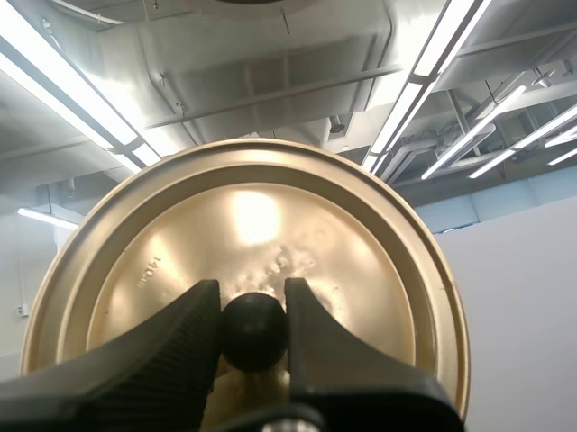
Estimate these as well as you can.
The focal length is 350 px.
**Question:** Does the camera see the point at (191, 80) from a shorter distance than the point at (395, 68)?
**Answer:** Yes.

**Question:** The point at (489, 48) vs the point at (20, 210): is the first one nearer the camera?
**Answer:** Yes.

**Question:** Which is closer: the point at (413, 48), the point at (180, 130)?
**Answer:** The point at (413, 48).

